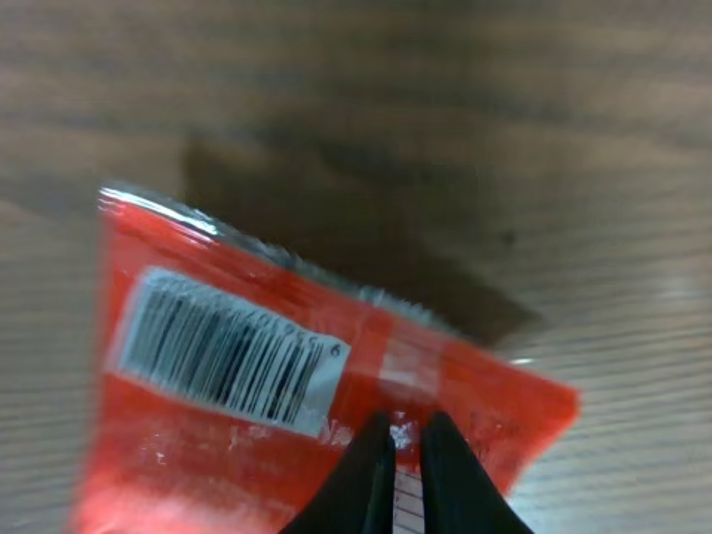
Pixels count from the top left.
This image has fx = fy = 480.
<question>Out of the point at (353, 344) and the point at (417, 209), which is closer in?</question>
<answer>point at (353, 344)</answer>
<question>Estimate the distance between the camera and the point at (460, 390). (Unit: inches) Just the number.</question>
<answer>4.1</answer>
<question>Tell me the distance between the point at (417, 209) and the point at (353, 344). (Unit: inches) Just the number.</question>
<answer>1.8</answer>
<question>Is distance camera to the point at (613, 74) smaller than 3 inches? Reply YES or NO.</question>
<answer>NO</answer>
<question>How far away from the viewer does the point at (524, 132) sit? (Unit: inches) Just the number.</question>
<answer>5.1</answer>
